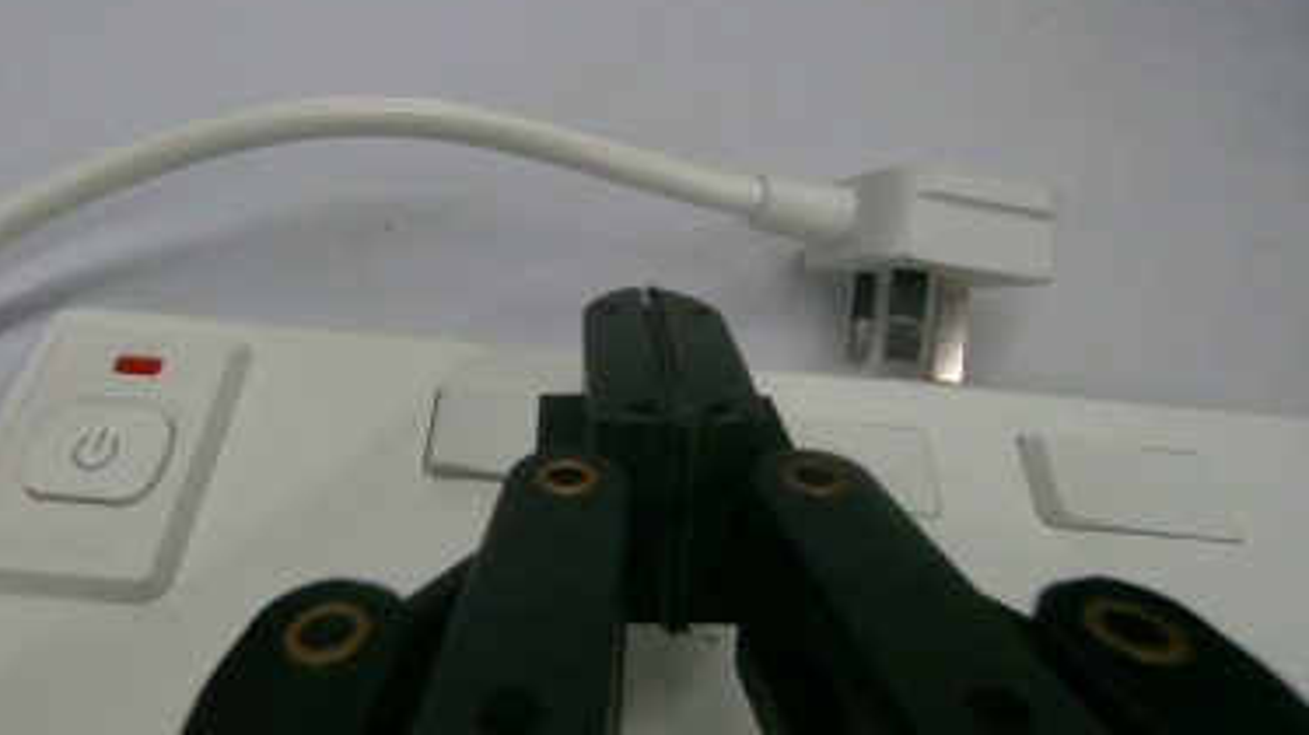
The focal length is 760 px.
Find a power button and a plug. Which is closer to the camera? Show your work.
Power button: at (99, 446), depth: about 10.2 cm
Plug: at (936, 232), depth: about 12.6 cm
Depths: 10.2 < 12.6
Closer: power button
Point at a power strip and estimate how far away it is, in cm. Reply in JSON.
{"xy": [218, 463], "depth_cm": 10.4}
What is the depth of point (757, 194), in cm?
13.5
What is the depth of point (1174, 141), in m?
0.196
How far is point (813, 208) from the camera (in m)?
0.134
